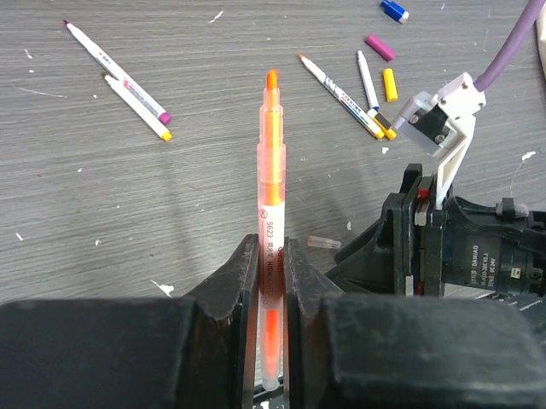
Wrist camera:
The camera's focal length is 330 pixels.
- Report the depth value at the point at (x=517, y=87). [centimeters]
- Around 48.8 centimeters
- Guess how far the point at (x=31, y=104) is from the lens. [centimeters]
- Around 28.8 centimeters
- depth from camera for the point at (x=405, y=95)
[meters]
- Around 0.418 meters
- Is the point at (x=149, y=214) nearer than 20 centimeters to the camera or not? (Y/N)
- N
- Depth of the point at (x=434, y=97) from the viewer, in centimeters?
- Around 19.8 centimeters
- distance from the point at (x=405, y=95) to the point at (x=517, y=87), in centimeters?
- Around 20.9 centimeters
